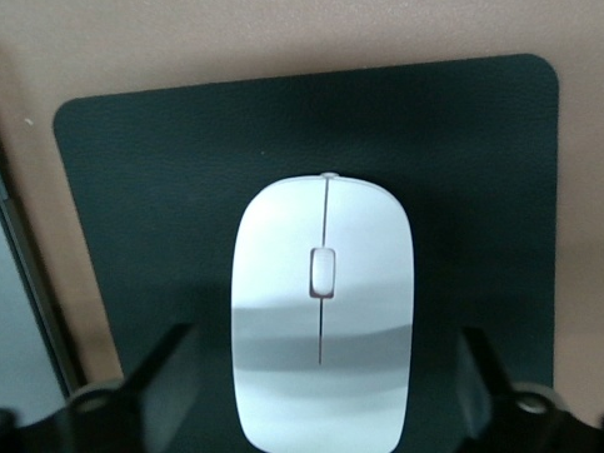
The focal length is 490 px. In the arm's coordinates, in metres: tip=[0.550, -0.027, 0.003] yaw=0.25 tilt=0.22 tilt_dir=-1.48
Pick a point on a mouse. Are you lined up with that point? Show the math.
Mouse: at (322, 309)
Where the gripper would land: (328, 341)
Gap right in the picture ≈ -0.001 m
Gap up in the picture ≈ 0.016 m
Picture right, in the arm's axes = (cos(yaw), sin(yaw)) = (cos(0.25), sin(0.25)) = (0.969, 0.247)
Picture up, in the arm's axes = (-sin(yaw), cos(yaw)) = (-0.247, 0.969)
Move = gap right × picture right + gap up × picture up = -0.001 × (0.969, 0.247) + 0.016 × (-0.247, 0.969) = (-0.005, 0.015) m
Goal = tip + move = (0.550, -0.027) + (-0.005, 0.015) = (0.545, -0.012) m
Length of the move = √((-0.005)² + 0.015²) = 0.016 m
Lined up (within 0.02 m)? 0.016 < 0.02, so yes
